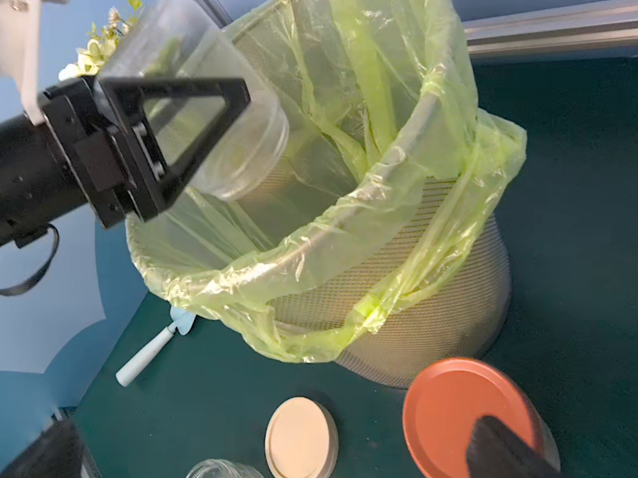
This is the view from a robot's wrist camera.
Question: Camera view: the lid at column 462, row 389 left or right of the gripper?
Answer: Right

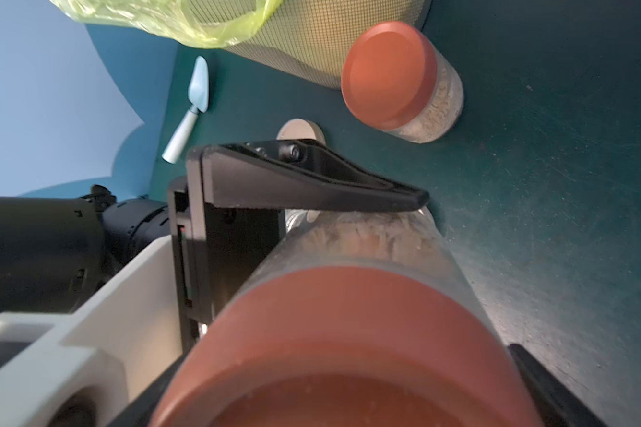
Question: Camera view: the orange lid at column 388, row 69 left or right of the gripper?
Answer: Right

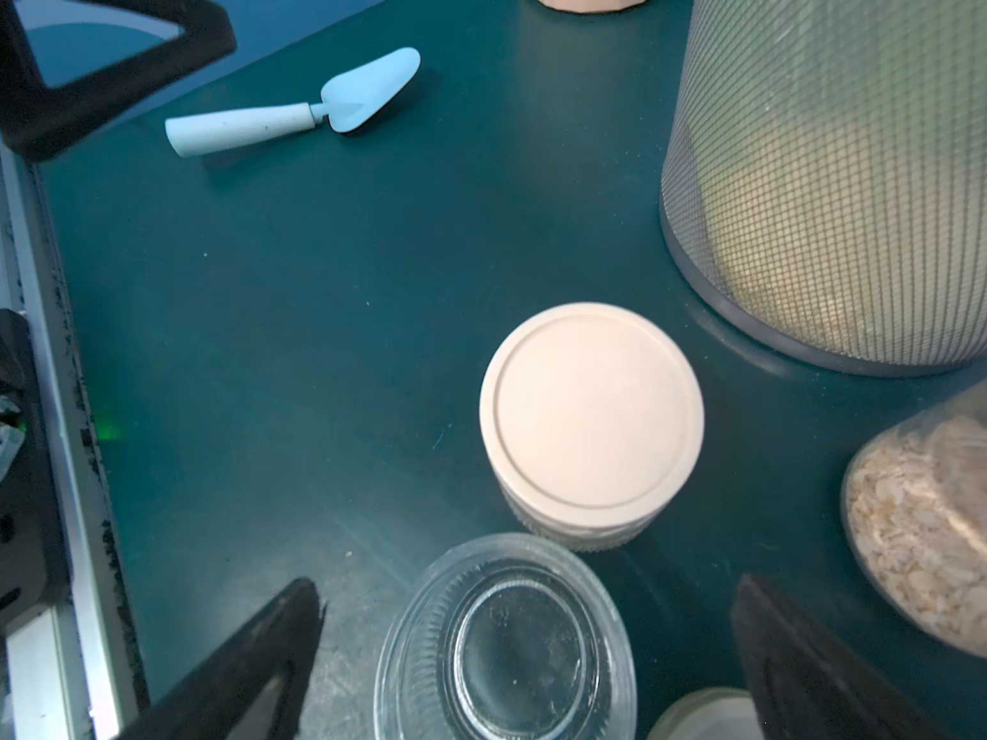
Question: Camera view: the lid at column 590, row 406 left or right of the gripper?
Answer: Right

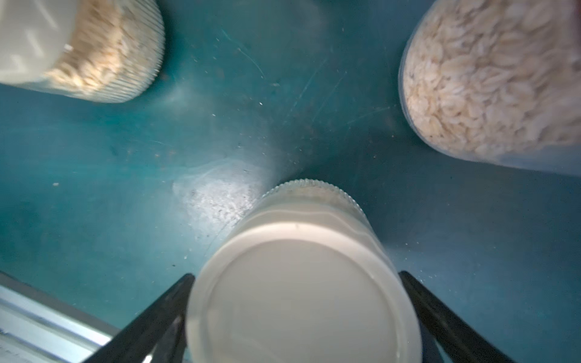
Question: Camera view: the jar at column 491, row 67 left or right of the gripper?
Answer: Right

